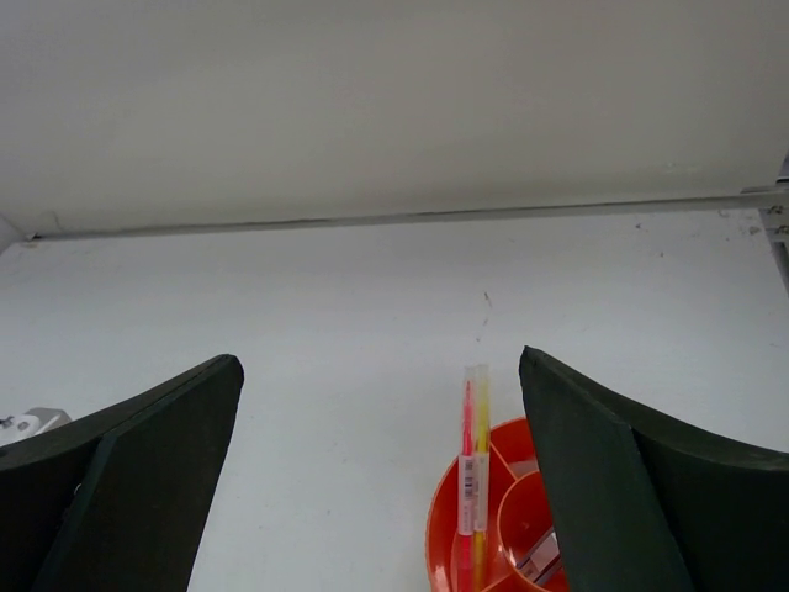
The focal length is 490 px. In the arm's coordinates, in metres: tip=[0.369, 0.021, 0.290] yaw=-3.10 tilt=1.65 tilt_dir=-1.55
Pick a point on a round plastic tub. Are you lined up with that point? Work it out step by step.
Round plastic tub: pixel (519, 518)
Where the gripper would land if lowered straight down: (472, 559)
Gap right in the picture ≈ 0.031 m
Gap up in the picture ≈ 0.010 m
Picture right, in the arm's axes = (cos(yaw), sin(yaw)) = (cos(-3.10), sin(-3.10)) = (-0.999, -0.042)
Picture up, in the arm's axes = (-sin(yaw), cos(yaw)) = (0.042, -0.999)
Move = gap right · picture right + gap up · picture up = 0.031 · (-0.999, -0.042) + 0.010 · (0.042, -0.999) = (-0.031, -0.011) m
Target = tip + move = (0.369, 0.021) + (-0.031, -0.011) = (0.338, 0.010) m
Distance to move = √((-0.031)² + (-0.011)²) = 0.033 m
Lined up (within 0.02 m)? 0.033 ≥ 0.02, so no
